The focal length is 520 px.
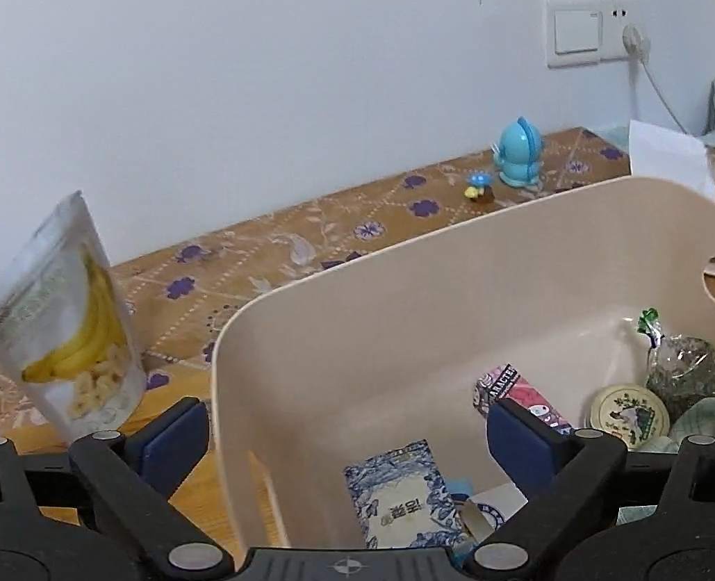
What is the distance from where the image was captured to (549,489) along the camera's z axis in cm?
7.8

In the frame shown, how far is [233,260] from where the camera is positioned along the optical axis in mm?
491

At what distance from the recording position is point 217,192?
1.695 ft

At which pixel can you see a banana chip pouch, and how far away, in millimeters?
(66, 328), 300 millimeters

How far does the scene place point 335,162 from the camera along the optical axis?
1.776ft

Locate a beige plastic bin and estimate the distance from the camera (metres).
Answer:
(420,251), 0.273 metres

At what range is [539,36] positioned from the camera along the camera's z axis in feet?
1.727

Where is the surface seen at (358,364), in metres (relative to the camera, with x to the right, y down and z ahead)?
(0.001, 0.043, 0.301)

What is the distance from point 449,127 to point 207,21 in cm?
28.8

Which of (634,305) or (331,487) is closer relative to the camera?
(331,487)

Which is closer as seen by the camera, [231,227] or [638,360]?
[638,360]

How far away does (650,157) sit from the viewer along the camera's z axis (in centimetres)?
40.1

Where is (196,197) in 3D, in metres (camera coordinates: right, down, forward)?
(-0.166, -0.096, 0.512)

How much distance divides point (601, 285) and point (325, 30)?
341mm

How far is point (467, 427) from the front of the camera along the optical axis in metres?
0.310

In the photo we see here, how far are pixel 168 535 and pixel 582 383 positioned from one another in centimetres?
30.9

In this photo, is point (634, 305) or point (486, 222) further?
point (634, 305)

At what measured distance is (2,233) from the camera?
1.479ft

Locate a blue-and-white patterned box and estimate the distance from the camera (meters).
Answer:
[406,498], 0.236 meters

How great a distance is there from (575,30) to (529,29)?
0.070 metres
